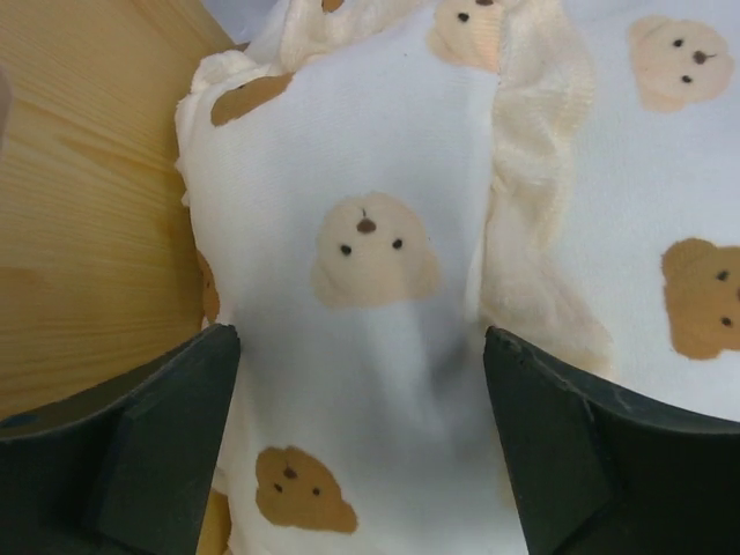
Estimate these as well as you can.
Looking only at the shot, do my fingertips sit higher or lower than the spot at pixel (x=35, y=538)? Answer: Higher.
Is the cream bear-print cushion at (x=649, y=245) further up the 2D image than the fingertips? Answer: Yes.
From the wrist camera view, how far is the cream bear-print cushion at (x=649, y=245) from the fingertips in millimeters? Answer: 100 millimeters.
